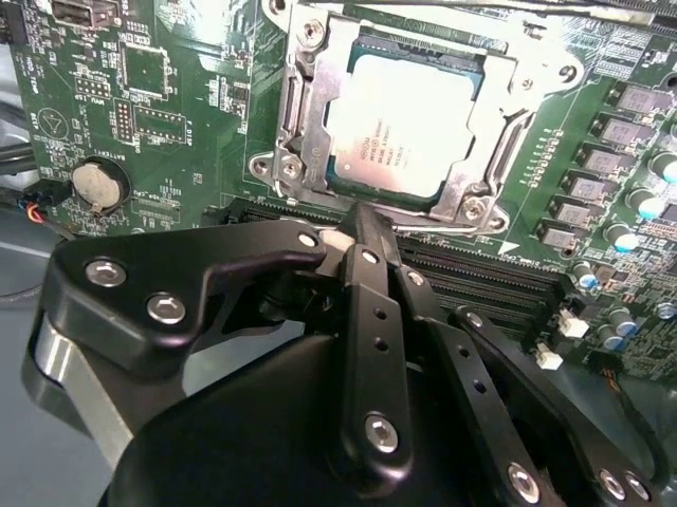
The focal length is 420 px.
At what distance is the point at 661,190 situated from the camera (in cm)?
14.9

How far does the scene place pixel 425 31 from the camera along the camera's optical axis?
0.13 m

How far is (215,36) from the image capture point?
5.54 inches

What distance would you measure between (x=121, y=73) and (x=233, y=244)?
0.338 feet

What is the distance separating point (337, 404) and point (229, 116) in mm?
122

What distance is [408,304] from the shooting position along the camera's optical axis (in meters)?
0.11

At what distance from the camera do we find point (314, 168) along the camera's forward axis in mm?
154

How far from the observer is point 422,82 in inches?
5.23

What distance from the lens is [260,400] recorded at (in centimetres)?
6.8

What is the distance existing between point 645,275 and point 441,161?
10.1cm

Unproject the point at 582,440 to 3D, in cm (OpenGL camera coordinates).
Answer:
(5.0, -3.9, -8.5)

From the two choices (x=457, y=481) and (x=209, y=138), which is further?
(x=209, y=138)

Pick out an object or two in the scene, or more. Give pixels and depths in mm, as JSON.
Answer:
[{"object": "socket", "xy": [397, 127], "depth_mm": 142}, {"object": "green board", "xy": [139, 117], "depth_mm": 160}]

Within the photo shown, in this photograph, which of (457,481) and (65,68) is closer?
(457,481)

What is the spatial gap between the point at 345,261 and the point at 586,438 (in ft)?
0.22

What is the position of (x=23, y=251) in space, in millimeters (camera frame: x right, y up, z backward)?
(-147, 0, -194)

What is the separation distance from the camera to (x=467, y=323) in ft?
0.38
